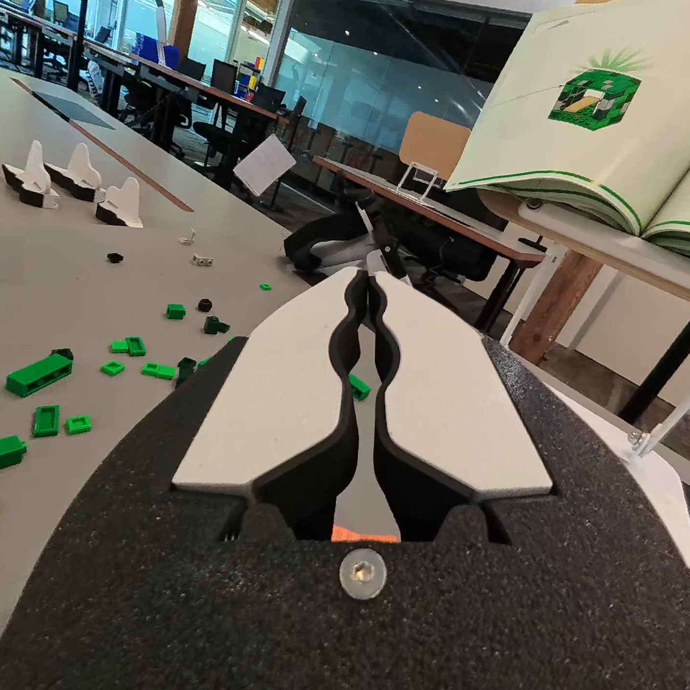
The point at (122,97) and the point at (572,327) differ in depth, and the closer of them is the point at (572,327).
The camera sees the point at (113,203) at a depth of 0.454 meters.
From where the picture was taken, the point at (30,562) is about 0.142 meters away.
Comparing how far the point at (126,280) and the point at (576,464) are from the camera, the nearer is the point at (576,464).
